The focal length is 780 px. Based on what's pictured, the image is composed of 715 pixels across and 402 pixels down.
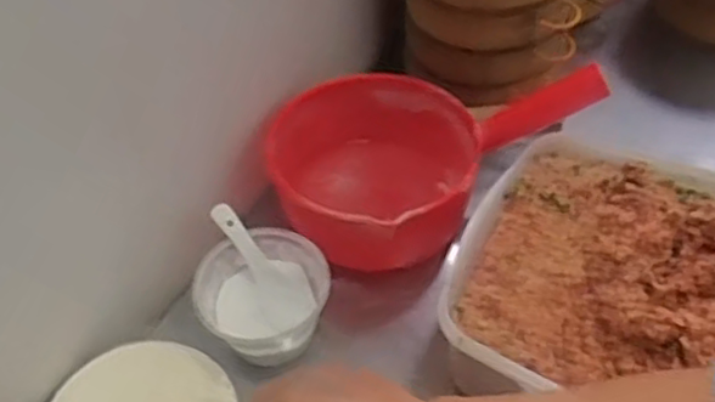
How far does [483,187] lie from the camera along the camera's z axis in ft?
2.73

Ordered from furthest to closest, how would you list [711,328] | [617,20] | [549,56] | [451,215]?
[617,20], [549,56], [451,215], [711,328]

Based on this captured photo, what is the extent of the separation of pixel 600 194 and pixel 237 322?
349mm

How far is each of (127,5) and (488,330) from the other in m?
0.43

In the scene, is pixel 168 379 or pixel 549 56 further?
pixel 549 56

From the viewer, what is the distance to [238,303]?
723 millimetres

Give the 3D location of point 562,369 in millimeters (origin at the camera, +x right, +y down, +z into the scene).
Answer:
(166, 137, 630)

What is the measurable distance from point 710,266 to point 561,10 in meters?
0.30

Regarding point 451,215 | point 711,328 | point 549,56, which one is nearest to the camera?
point 711,328

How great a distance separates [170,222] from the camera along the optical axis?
778 millimetres

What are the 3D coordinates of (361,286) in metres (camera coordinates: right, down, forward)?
(0.004, 0.085, 0.779)

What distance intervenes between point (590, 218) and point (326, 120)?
29.1 centimetres

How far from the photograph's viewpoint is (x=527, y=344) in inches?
24.17

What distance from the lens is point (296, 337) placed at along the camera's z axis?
686mm

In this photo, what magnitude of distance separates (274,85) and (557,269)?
400 mm

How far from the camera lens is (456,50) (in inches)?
32.98

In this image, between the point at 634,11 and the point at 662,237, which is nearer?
the point at 662,237

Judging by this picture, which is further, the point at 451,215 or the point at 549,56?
the point at 549,56

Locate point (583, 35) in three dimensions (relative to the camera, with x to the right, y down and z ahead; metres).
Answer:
(0.291, -0.213, 0.998)

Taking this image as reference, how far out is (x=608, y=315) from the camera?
66.6cm

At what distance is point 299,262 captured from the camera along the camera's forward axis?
0.72 meters

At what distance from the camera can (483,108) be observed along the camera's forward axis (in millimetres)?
875

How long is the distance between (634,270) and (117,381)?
17.66 inches
